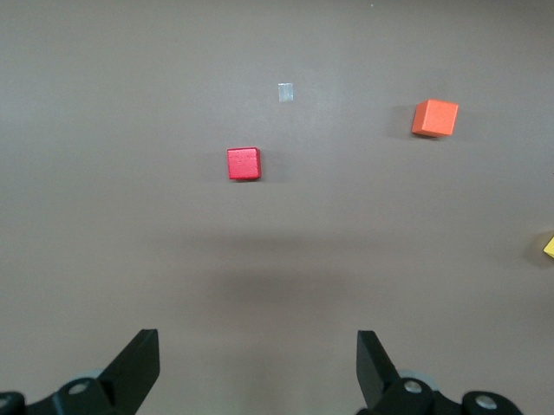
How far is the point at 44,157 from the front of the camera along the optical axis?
0.59 m

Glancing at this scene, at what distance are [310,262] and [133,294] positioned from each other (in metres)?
0.34

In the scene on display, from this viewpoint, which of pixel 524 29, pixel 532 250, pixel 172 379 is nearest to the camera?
pixel 524 29

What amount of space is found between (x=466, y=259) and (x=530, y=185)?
16.7 cm

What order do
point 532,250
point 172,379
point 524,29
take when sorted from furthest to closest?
1. point 172,379
2. point 532,250
3. point 524,29

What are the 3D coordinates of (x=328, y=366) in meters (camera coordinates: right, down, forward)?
(0.098, 0.307, 0.639)

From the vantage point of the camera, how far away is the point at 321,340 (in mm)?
632

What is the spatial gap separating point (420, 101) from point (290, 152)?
0.23 metres

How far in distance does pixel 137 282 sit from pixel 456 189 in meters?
0.60

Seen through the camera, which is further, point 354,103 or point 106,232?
point 106,232

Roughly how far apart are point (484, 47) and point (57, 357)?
0.96 m

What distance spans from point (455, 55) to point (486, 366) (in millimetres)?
571

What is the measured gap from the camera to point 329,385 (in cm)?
64.5

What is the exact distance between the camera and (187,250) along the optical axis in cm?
61.3

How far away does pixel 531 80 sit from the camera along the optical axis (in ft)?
1.80

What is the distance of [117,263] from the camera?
0.62 metres

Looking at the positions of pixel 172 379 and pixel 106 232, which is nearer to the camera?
pixel 106 232

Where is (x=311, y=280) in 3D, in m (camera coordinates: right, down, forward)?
(0.064, 0.134, 0.615)

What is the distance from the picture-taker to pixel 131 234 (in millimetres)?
612

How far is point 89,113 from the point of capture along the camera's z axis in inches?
22.88

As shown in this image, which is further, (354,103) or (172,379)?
(172,379)

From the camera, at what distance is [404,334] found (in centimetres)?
62.5

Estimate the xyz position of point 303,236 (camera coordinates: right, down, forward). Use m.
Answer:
(0.047, 0.053, 0.603)
